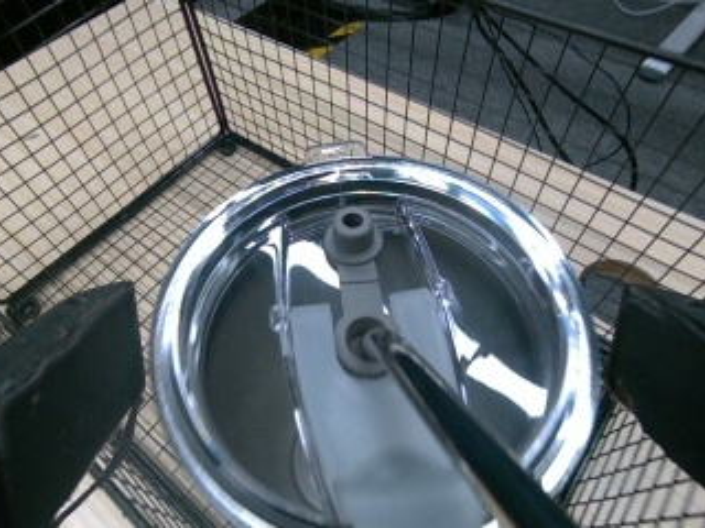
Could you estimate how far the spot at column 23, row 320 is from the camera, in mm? about 287 mm
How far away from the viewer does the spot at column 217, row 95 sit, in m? about 0.348 m
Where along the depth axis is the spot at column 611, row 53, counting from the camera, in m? about 1.434 m
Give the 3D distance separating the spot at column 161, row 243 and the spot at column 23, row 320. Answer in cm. about 9.6 cm
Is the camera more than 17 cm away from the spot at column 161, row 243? yes
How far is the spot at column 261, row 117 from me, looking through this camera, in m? about 0.393 m
